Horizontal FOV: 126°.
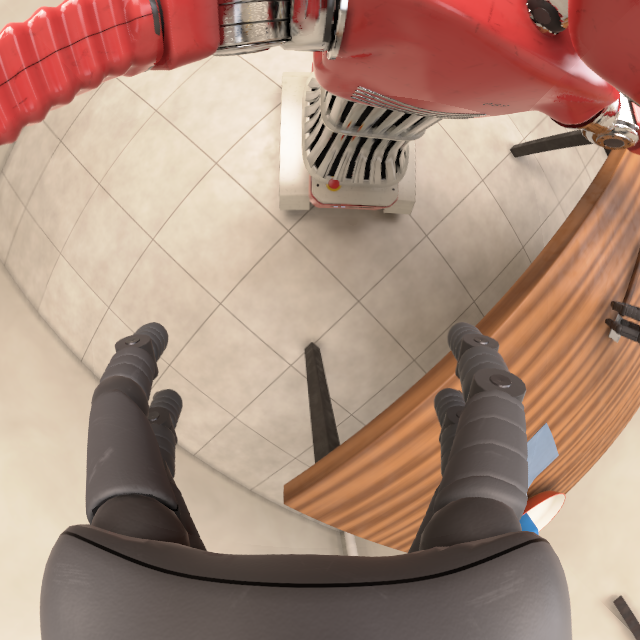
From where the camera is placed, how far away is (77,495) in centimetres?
68.5

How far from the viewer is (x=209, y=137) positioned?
92.1 cm

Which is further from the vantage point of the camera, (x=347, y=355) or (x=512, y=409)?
(x=347, y=355)

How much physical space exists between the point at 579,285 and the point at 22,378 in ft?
6.027

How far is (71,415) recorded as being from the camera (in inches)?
35.87

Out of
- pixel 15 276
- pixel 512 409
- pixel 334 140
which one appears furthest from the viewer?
pixel 15 276

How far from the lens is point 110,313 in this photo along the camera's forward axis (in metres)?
1.097

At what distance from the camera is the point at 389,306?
1200mm

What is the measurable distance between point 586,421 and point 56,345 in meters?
2.130

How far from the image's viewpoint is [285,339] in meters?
1.207

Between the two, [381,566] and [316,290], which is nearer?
[381,566]

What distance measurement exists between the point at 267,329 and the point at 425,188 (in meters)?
0.879

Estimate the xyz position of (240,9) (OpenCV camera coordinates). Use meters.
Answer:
(-0.062, -0.243, 0.127)

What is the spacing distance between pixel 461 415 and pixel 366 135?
0.676 meters

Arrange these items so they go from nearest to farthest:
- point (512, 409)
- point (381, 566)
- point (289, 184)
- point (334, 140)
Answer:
point (381, 566)
point (512, 409)
point (334, 140)
point (289, 184)

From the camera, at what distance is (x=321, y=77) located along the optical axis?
0.306 m

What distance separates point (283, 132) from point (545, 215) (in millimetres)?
1325

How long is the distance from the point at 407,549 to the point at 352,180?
41.16 inches

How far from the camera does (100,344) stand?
113.6 centimetres

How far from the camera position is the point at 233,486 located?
4.646ft

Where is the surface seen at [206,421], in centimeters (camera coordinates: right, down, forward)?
(-56.3, 50.3, 130.7)

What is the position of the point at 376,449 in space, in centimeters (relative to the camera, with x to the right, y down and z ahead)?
(8.9, 20.5, 42.3)
